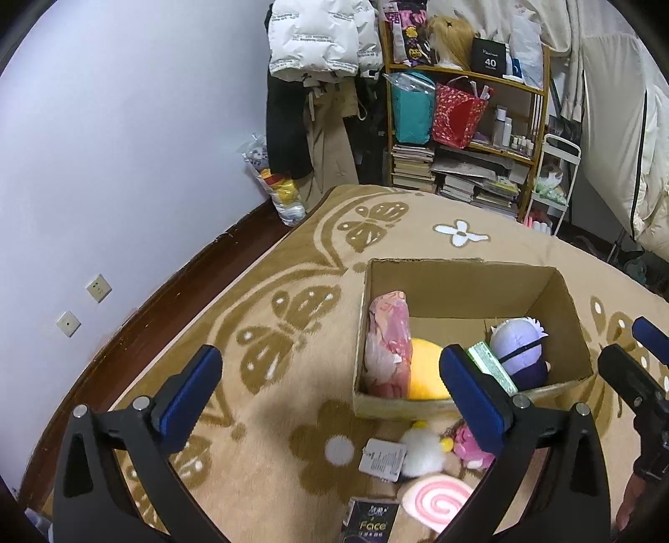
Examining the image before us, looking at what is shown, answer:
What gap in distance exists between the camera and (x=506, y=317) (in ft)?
1.002

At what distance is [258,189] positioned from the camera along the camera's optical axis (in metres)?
1.268

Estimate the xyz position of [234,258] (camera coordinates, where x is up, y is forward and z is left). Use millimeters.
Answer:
(72, 1237, 486)

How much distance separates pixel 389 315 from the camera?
27.1 centimetres

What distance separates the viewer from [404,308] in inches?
10.80

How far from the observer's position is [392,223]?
20.06 inches

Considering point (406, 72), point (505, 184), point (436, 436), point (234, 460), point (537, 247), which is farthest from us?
point (505, 184)

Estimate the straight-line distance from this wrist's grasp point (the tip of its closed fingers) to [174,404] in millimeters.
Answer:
84

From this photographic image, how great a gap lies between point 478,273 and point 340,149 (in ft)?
3.285

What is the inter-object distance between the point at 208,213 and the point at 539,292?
3.953 feet

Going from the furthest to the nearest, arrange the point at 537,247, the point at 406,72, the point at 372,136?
the point at 372,136 > the point at 406,72 > the point at 537,247

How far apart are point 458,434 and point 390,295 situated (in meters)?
0.180

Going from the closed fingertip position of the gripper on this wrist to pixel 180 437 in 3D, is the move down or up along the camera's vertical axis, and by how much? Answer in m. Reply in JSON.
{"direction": "down", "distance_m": 0.019}

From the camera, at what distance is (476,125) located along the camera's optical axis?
2.592 feet

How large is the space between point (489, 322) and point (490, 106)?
41.91 inches

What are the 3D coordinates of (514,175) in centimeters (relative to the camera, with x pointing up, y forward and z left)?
(45.4, 91.5, -85.4)

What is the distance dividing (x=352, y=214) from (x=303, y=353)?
0.350m

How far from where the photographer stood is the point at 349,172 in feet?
3.767

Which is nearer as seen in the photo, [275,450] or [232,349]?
[275,450]

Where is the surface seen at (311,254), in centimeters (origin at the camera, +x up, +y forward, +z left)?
(3.4, 47.3, 3.6)

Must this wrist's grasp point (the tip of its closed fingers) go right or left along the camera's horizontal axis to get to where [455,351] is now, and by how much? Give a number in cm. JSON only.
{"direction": "right", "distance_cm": 5.2}

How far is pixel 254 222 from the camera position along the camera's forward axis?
4.309 feet

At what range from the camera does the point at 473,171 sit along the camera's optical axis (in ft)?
3.240

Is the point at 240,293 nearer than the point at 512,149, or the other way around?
the point at 240,293

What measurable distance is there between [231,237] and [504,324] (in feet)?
3.995

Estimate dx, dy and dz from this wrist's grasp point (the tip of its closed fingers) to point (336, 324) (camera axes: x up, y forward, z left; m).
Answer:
(-0.035, 0.213, -0.007)

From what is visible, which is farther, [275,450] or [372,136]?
[372,136]
